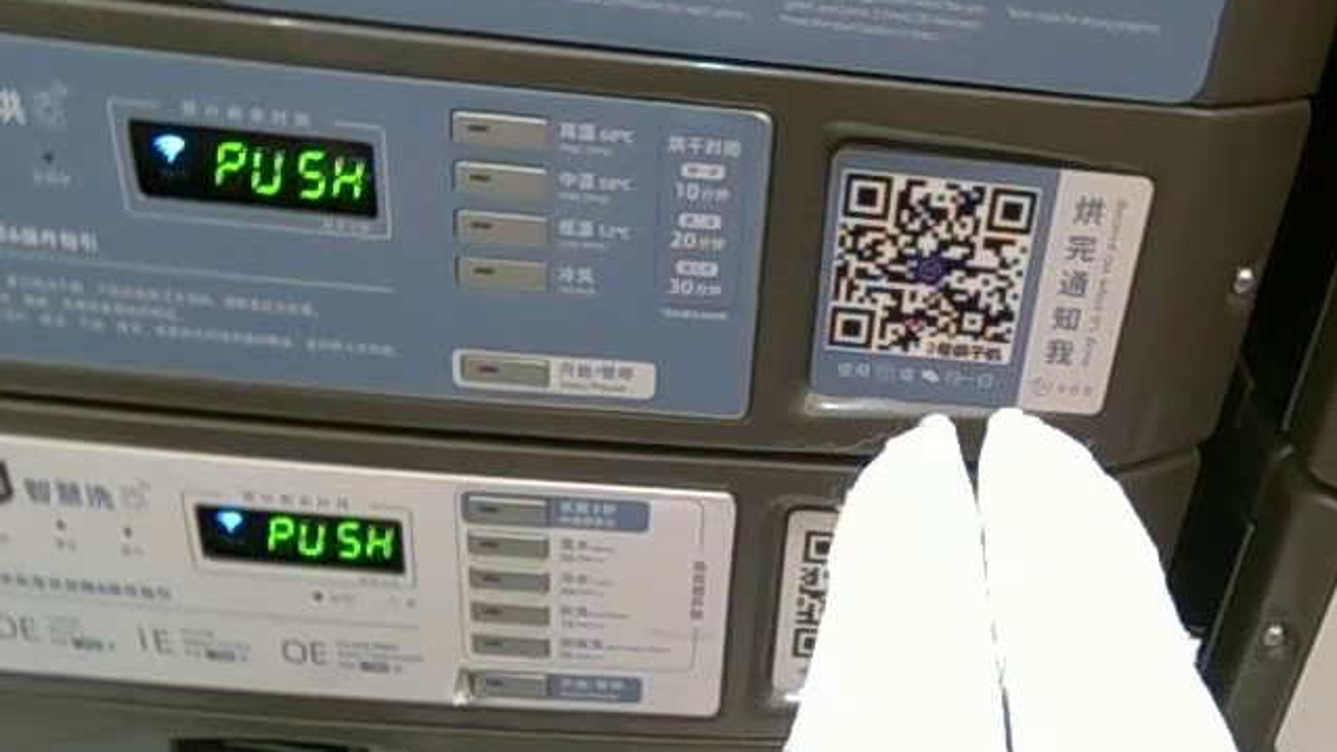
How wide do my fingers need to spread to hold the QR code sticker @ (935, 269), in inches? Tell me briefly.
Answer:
Around 4 inches, I'd say.
